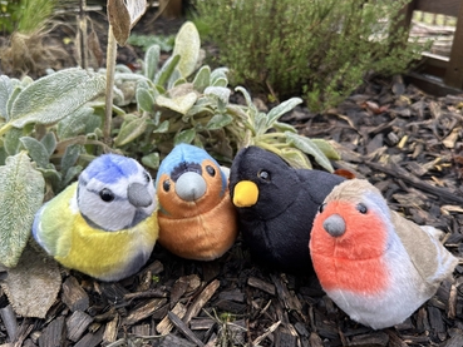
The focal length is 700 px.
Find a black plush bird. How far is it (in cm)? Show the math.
Pixel: (277, 207)
Opposite edges: (260, 148), (294, 272)
Apparent size = √((294 - 260)² + (272 - 148)²) = 129 px
Real size ≈ 10.1 cm
Depth = focal length · real size / apparent size = 700 · 10.1 / 129 = 54.8 cm
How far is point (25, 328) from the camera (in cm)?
53.9
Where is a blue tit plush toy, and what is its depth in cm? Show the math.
Pixel: (102, 219)
Opposite edges: (59, 262), (148, 174)
Apparent size = √((148 - 59)² + (262 - 174)²) = 125 px
Real size ≈ 9.6 cm
Depth = focal length · real size / apparent size = 700 · 9.6 / 125 = 53.8 cm
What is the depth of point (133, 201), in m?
0.519
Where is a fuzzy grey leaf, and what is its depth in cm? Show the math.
Pixel: (14, 207)
Opposite edges: (5, 264), (23, 153)
Apparent size = √((23 - 5)² + (264 - 153)²) = 112 px
Real size ≈ 9.0 cm
Depth = focal length · real size / apparent size = 700 · 9.0 / 112 = 56.2 cm
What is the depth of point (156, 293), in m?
0.563
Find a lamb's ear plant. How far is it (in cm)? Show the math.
Pixel: (202, 112)
Opposite edges: (117, 84), (338, 157)
Apparent size = √((338 - 117)² + (157 - 84)²) = 233 px
Real size ≈ 23.2 cm
Depth = focal length · real size / apparent size = 700 · 23.2 / 233 = 69.7 cm
